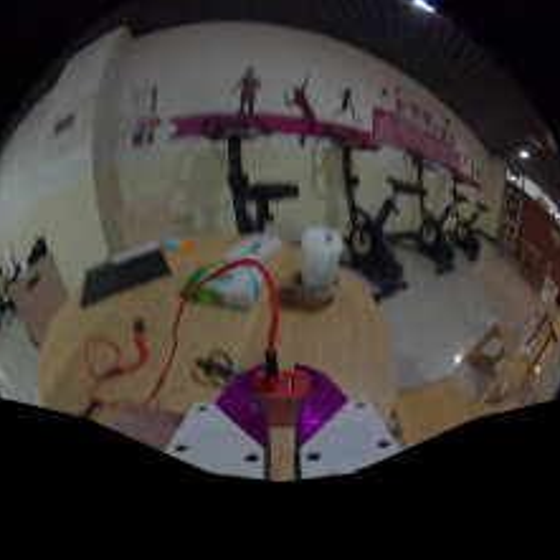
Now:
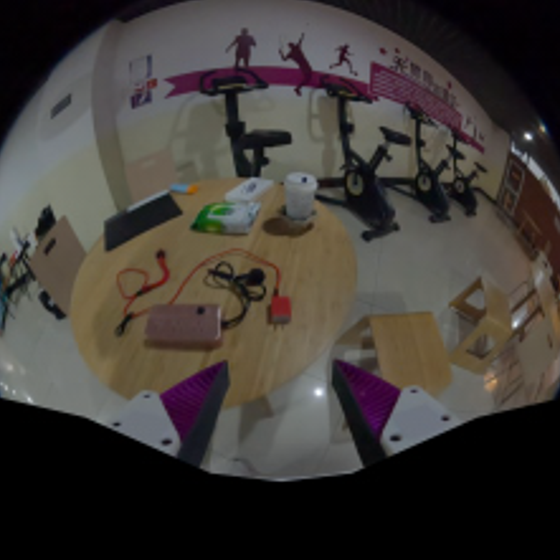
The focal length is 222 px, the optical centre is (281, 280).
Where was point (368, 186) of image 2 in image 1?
[376, 243]
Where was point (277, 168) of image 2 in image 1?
[281, 226]
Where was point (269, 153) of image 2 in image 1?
[274, 208]
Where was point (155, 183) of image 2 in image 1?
[151, 234]
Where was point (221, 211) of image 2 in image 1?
[218, 276]
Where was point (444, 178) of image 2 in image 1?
[449, 226]
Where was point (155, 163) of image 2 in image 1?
[152, 211]
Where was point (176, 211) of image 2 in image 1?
[164, 270]
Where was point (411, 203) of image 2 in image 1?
[416, 257]
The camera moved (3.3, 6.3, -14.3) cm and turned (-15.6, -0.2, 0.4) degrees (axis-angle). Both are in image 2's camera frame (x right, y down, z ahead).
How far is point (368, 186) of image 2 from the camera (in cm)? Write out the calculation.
In image 1: (376, 243)
Lens distortion: too large to triangulate
Depth ≈ 176.7 cm
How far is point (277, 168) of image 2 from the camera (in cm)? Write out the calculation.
In image 1: (281, 226)
Lens distortion: too large to triangulate
Depth ≈ 219.0 cm
